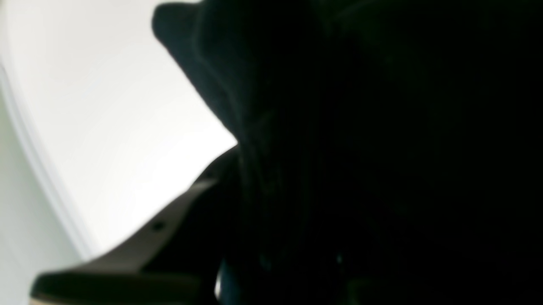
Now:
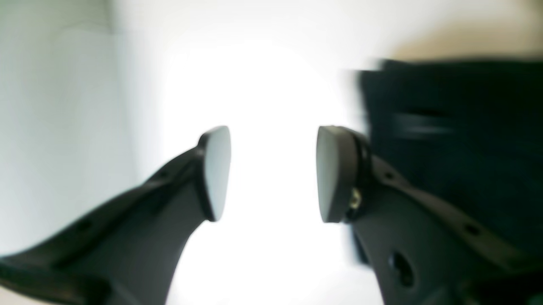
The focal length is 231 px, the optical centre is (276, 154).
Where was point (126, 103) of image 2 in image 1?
out of view
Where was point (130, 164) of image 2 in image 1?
[9, 237]
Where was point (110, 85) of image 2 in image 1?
out of view
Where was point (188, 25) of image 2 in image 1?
out of view
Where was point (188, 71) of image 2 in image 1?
out of view
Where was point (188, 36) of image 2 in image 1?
out of view
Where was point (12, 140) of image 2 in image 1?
out of view
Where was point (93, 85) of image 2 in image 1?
out of view
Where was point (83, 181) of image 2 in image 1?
out of view
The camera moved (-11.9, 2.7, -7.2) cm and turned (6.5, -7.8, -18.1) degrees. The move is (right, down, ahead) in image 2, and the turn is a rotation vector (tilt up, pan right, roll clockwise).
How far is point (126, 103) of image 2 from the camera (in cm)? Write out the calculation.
Same point in image 1: out of view, so can't triangulate
Depth ≈ 50.6 cm
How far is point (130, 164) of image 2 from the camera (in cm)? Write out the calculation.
Same point in image 1: (9, 237)
Lens distortion: too large to triangulate
Depth ≈ 52.9 cm
